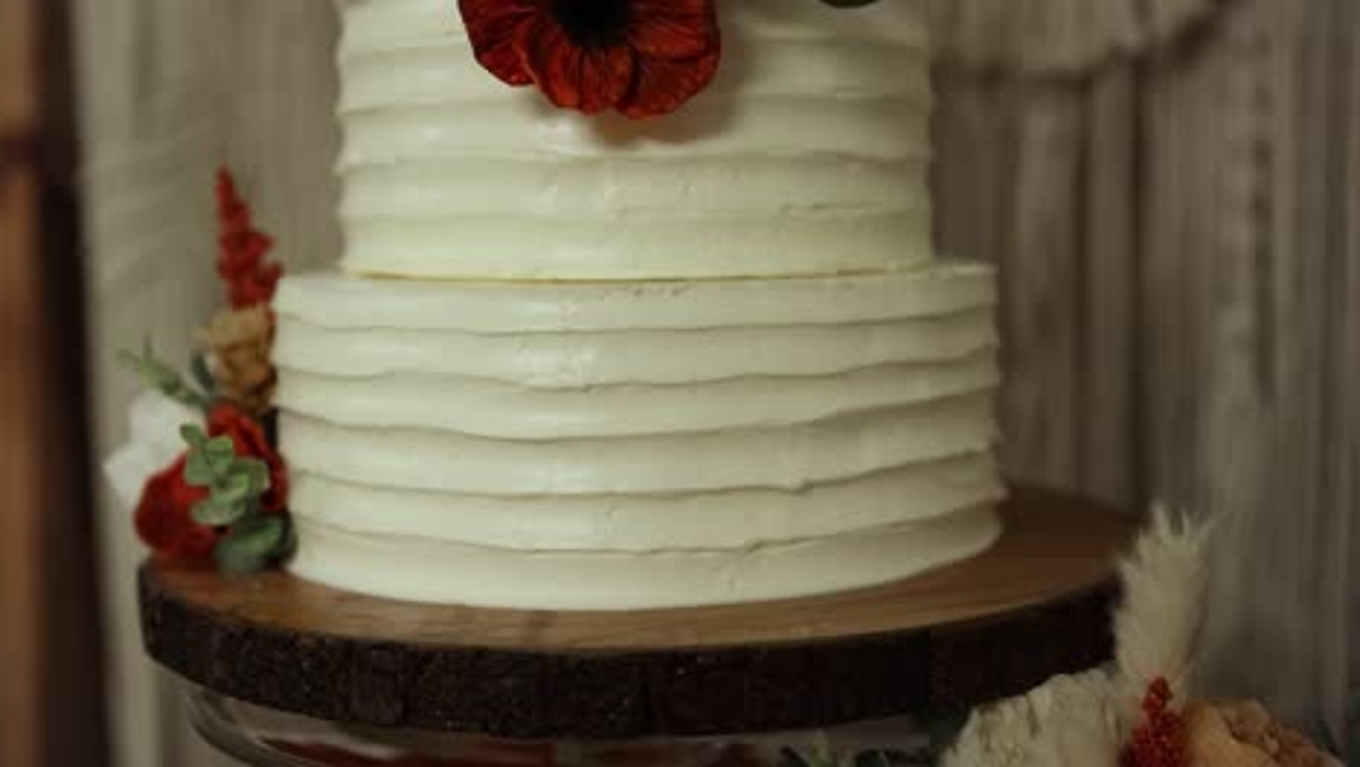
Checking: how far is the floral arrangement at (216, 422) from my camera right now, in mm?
783 mm.
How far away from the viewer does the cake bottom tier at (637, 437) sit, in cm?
70.4 cm.
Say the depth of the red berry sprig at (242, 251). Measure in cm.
82.7 cm.
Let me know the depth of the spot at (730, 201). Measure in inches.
28.6 in.
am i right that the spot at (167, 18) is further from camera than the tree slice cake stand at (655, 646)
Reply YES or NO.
YES.
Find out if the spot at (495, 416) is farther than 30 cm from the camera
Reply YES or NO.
YES.
